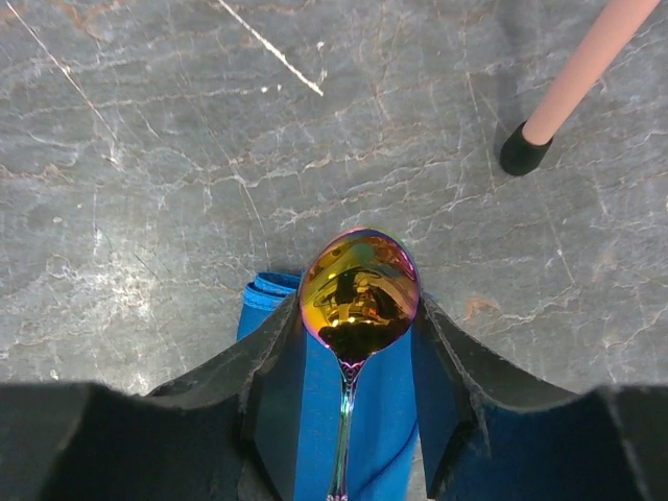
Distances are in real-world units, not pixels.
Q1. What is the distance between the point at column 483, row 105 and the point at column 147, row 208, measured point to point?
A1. About 17.4 cm

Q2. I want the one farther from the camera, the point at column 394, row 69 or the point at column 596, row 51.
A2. The point at column 394, row 69

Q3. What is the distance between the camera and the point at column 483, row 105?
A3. About 22.7 cm

